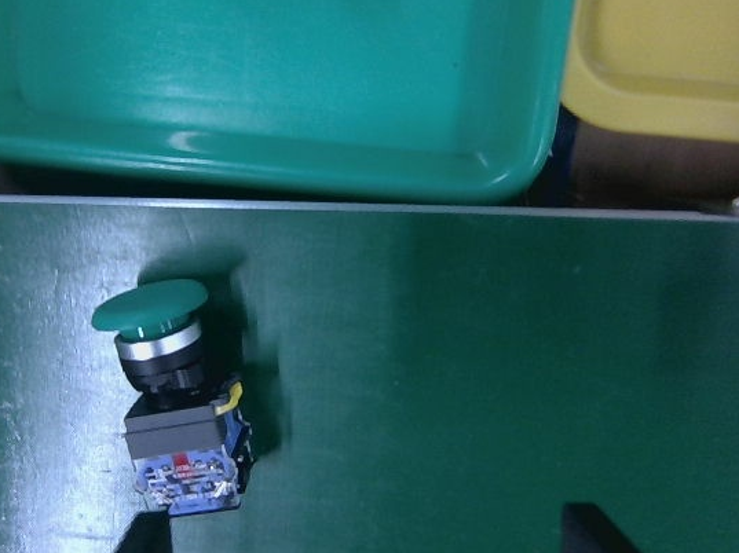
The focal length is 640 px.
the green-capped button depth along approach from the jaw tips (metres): 0.04
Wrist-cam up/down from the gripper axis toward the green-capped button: up
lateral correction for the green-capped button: left
